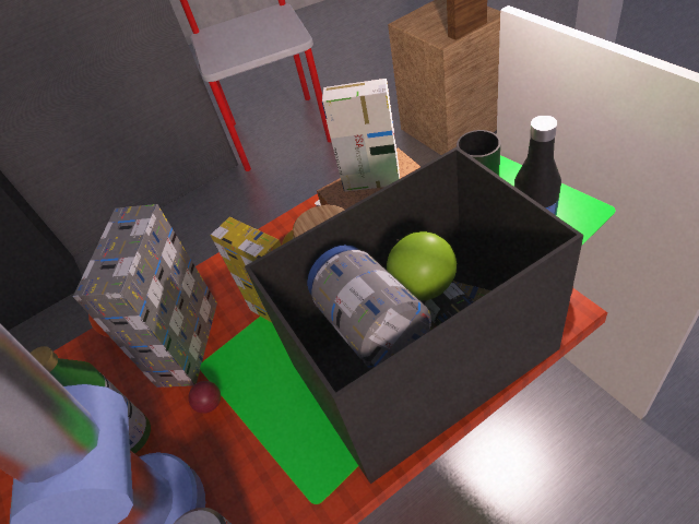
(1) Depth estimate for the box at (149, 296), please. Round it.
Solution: About 67 cm.
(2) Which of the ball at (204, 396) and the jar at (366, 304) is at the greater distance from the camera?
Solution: The ball.
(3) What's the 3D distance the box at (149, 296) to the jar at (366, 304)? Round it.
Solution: About 30 cm.
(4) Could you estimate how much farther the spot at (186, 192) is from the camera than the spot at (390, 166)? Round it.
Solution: About 145 cm.
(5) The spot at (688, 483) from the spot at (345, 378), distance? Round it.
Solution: About 102 cm.
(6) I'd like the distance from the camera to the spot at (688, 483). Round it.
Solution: About 127 cm.
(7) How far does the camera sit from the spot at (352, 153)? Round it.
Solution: About 84 cm.
